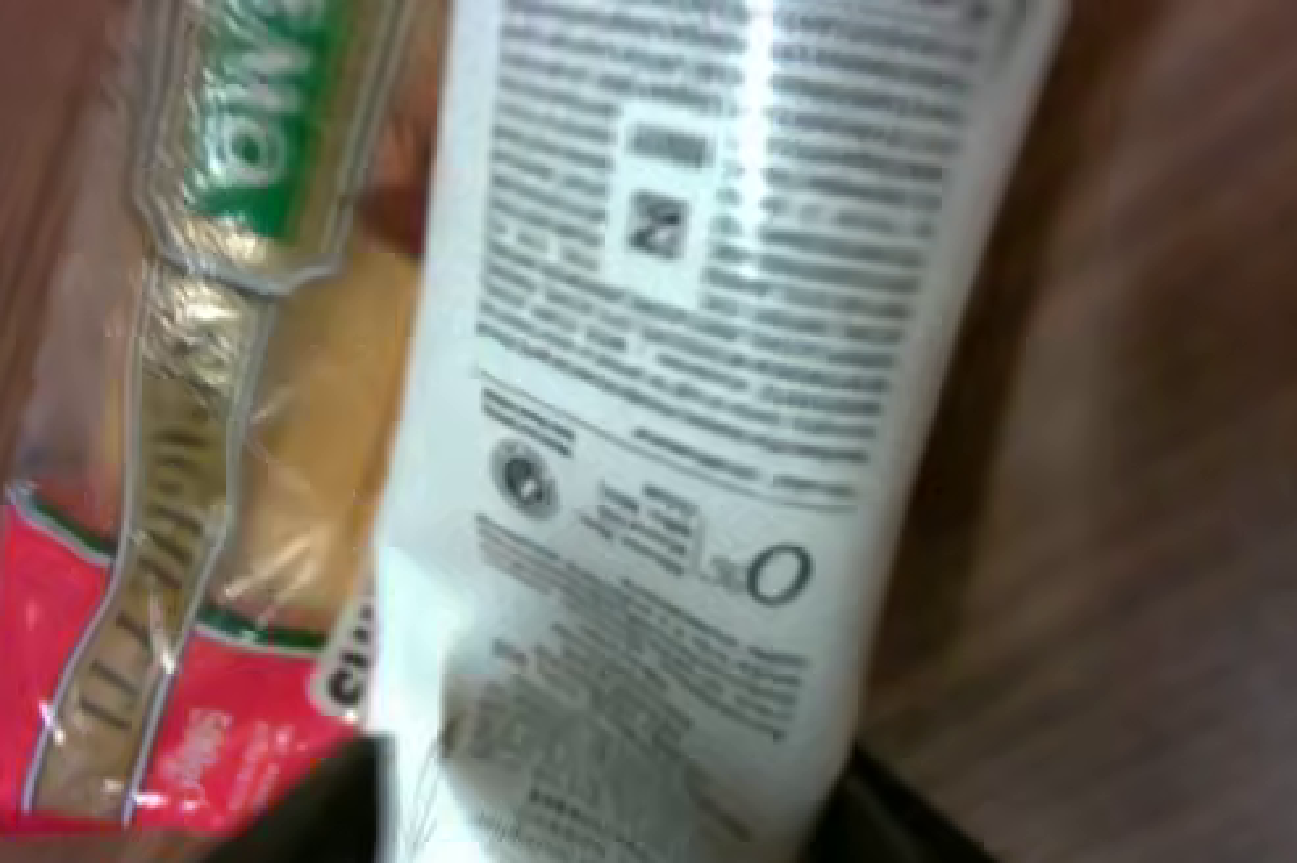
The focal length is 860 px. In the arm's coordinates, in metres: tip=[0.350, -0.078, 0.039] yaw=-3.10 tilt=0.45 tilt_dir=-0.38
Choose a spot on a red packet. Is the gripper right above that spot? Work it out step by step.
Red packet: at (109, 711)
Spot straight below the gripper: (719, 621)
Gap right in the picture: about -0.085 m
Gap up in the picture: about -0.012 m
Picture right, in the arm's axes = (cos(yaw), sin(yaw)) = (cos(-3.10), sin(-3.10)) = (-0.999, -0.042)
Picture up, in the arm's axes = (-sin(yaw), cos(yaw)) = (0.042, -0.999)
Move = gap right * picture right + gap up * picture up = -0.085 * (-0.999, -0.042) + (-0.012) * (0.042, -0.999) = (0.084, 0.016) m
Target = tip + move = (0.350, -0.078) + (0.084, 0.016) = (0.434, -0.062) m
Length of the move = sqrt(0.084^2 + 0.016^2) = 0.086 m
Lined up (within 0.02 m)? 0.086 >= 0.02, so no
